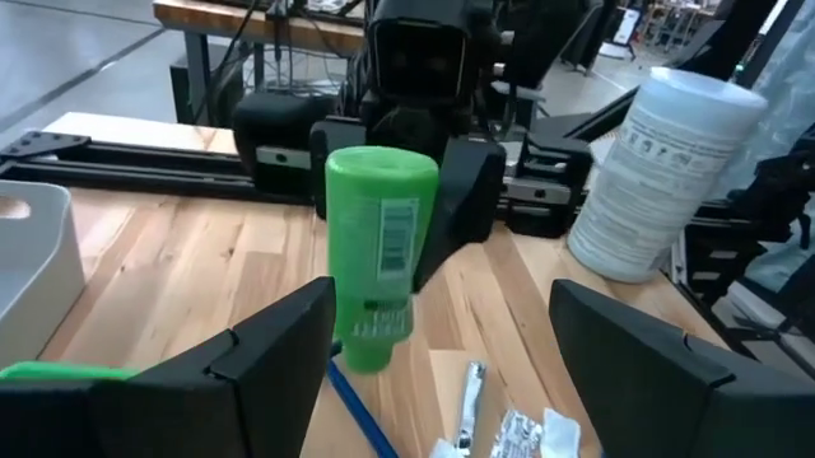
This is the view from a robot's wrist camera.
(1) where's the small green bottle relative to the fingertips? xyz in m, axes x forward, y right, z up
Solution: (0.018, -0.019, 0.036)
